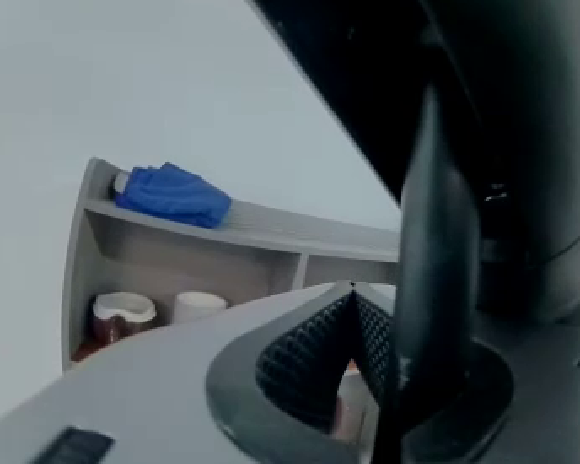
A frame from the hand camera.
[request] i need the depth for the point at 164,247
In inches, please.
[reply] approx. 18.7 in
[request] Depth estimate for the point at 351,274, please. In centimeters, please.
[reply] approx. 61.3 cm
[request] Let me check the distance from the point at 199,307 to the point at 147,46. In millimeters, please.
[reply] approx. 516 mm
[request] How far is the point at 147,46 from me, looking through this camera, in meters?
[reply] approx. 0.429 m
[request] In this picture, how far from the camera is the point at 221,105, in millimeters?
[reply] approx. 492 mm
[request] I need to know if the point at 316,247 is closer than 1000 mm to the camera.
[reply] yes
